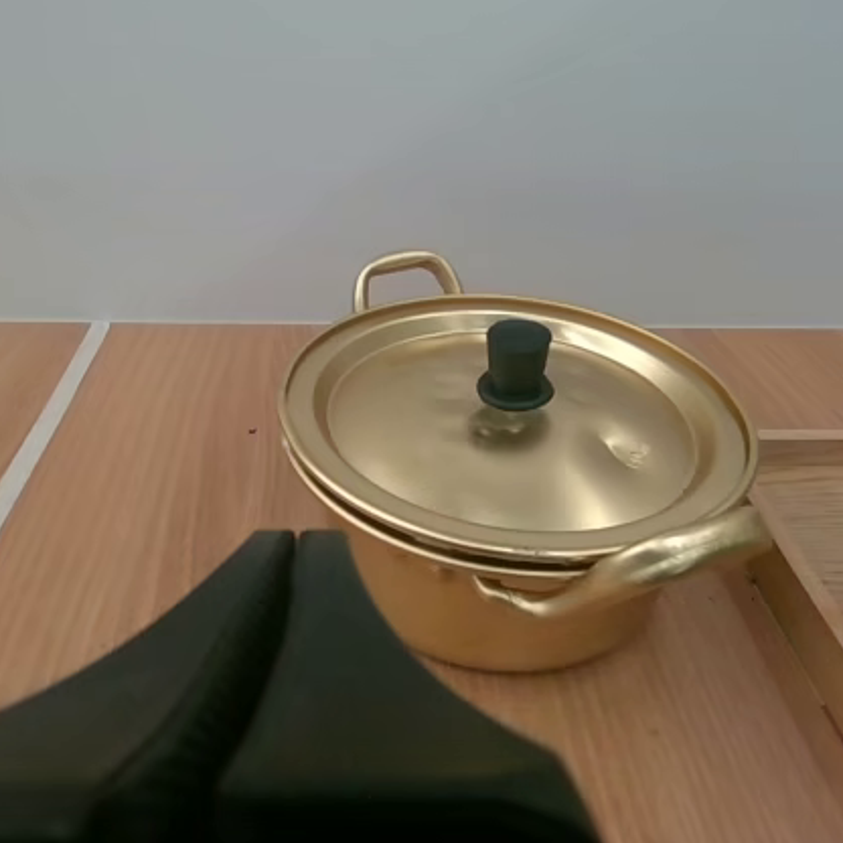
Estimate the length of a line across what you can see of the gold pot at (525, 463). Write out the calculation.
Physical size: about 18.7 cm
Opposite edges: (395, 255), (637, 627)
Size in pixels = sqrt((637 - 395)^2 + (627 - 255)^2) = 444 px
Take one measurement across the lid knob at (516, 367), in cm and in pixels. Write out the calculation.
Physical size: about 3.2 cm
Opposite edges: (516, 319), (516, 410)
Size in pixels = 410 - 319 = 91 px
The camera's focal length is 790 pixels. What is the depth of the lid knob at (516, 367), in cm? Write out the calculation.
Depth = focal length * physical size / size in pixels = 790 * 3.2 / 91 = 27.8 cm
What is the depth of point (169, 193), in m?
0.453
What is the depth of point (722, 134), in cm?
44.2
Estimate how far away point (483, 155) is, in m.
0.446
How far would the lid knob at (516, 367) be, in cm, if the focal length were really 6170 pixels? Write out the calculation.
Depth = focal length * physical size / size in pixels = 6170 * 3.2 / 91 = 217.0 cm
